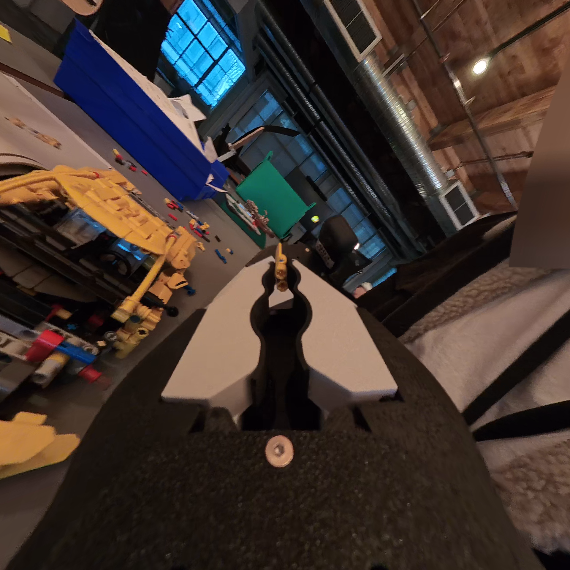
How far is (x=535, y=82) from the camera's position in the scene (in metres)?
2.372

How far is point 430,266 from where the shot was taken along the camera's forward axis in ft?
1.170

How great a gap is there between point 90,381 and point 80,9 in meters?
0.458

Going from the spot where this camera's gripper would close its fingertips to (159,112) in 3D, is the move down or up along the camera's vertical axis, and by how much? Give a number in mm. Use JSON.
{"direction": "up", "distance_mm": 290}

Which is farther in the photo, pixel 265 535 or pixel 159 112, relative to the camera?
pixel 159 112

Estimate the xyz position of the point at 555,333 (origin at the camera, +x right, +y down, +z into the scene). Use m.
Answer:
(0.228, 0.041, 0.201)

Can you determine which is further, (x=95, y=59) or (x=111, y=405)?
(x=95, y=59)

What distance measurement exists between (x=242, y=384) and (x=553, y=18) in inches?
144.31

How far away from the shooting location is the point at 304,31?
4269 mm

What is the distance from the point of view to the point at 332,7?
8.531 ft

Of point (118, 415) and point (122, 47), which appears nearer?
point (118, 415)

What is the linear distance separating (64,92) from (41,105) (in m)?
0.140

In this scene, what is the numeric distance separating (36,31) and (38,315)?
4591mm

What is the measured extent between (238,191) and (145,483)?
4.941ft

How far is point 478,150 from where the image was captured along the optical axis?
3.431m

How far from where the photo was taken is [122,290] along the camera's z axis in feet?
0.485

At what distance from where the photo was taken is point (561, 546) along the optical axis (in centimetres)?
13.4

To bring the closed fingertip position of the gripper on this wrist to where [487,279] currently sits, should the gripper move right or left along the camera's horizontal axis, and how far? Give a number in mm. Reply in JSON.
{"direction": "right", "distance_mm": 219}

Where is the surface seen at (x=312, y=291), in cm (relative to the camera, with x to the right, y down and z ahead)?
(1.2, 0.3, 10.5)

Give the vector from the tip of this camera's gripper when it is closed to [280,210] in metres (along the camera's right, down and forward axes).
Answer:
(-0.027, -0.431, 1.268)

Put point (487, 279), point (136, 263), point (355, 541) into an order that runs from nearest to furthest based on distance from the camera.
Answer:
point (355, 541), point (136, 263), point (487, 279)

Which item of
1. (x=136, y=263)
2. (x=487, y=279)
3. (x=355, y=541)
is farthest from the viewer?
(x=487, y=279)

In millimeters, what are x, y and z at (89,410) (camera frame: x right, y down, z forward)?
(-106, 68, 130)

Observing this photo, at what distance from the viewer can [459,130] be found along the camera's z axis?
10.335ft

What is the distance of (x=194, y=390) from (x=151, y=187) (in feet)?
1.515

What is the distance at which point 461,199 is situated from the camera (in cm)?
347.7

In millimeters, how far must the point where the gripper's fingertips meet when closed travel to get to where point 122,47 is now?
1431
